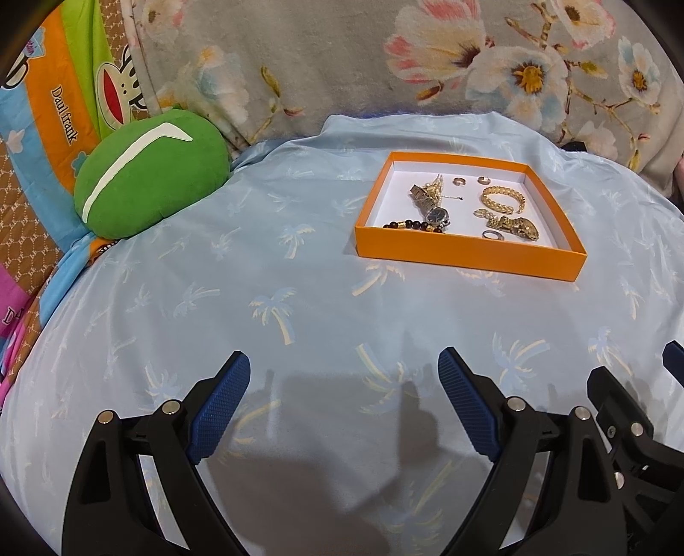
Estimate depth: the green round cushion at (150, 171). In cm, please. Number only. 35.3
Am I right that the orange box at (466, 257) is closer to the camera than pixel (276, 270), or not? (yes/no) yes
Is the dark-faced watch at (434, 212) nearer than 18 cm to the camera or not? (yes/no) no
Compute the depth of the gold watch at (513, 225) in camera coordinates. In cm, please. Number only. 21.8
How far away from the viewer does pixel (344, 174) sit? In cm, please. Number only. 36.9
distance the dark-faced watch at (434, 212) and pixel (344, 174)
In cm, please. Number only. 17.4
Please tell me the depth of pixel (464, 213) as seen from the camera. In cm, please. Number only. 26.0
